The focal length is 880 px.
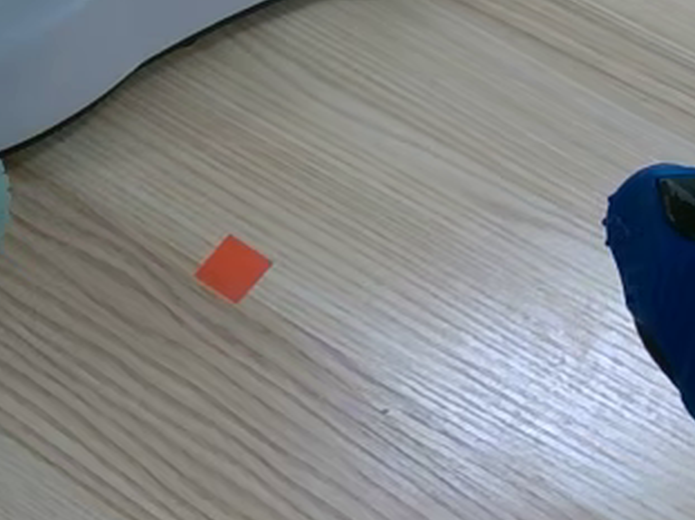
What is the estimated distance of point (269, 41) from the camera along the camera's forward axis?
0.35m

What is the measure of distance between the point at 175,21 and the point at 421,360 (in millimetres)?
151

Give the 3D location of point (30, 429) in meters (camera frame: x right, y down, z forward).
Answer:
(-0.098, 0.052, 0.278)

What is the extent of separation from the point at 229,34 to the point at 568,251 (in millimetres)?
159

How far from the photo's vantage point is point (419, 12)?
36.4 cm

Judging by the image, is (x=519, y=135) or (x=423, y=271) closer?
(x=423, y=271)

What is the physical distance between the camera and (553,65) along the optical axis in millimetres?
358

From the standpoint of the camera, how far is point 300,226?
1.039 ft

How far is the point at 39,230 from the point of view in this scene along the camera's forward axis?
0.31 m

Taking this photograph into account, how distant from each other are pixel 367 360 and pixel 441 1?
0.16 m

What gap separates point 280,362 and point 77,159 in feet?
0.35

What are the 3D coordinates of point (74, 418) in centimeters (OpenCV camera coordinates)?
(-8.5, 4.9, 28.1)

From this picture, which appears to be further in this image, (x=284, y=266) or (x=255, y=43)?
(x=255, y=43)

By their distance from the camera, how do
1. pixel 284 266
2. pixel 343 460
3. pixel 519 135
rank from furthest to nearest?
1. pixel 519 135
2. pixel 284 266
3. pixel 343 460

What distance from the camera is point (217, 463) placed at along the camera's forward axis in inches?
11.00

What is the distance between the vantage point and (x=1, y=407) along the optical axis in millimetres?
280

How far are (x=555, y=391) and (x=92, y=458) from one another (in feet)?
0.49

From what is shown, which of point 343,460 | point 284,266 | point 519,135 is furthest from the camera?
point 519,135

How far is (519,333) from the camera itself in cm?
30.7

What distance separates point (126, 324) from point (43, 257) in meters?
0.04

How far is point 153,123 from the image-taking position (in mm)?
328

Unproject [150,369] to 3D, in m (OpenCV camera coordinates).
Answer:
(-0.063, 0.035, 0.290)
